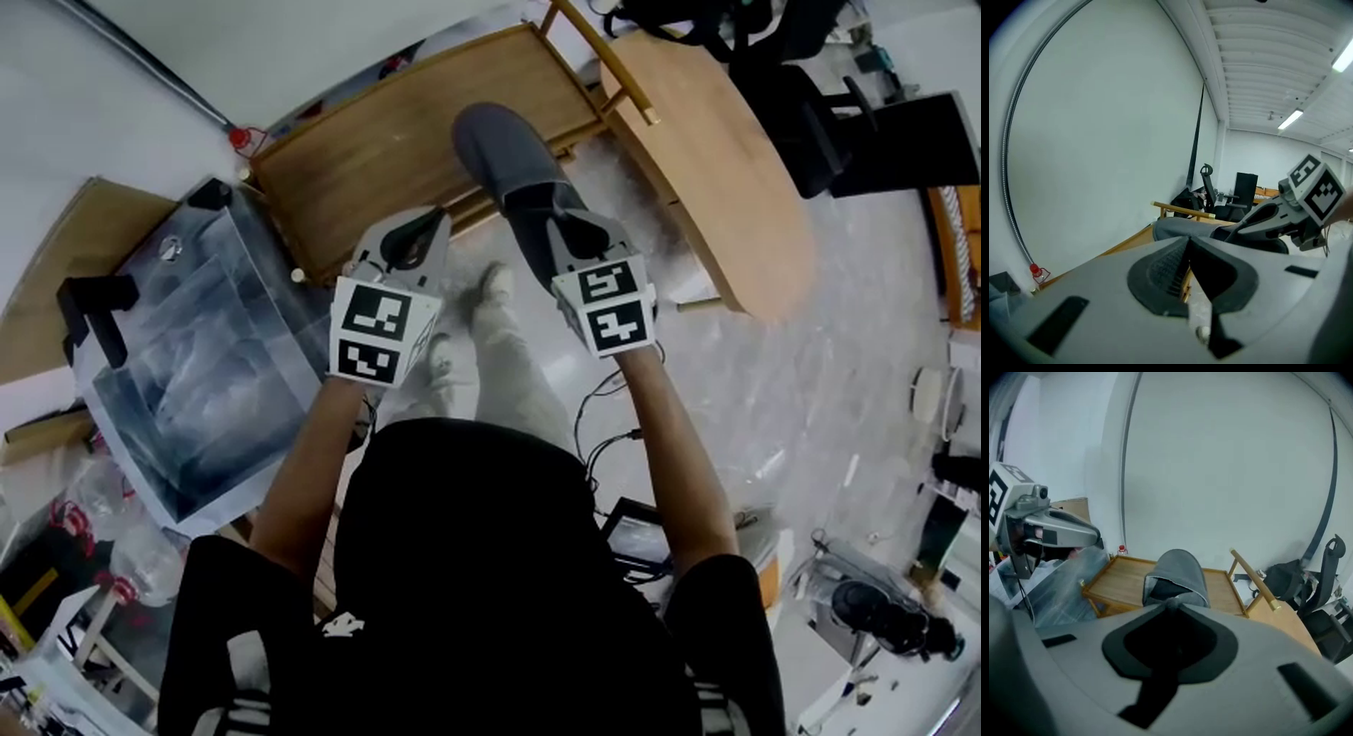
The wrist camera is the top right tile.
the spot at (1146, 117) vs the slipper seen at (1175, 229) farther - the spot at (1146, 117)
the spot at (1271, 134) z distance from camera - 2.765 m
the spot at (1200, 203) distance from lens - 1.247 m
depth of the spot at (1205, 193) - 2.011 m
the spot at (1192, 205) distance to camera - 1.101 m
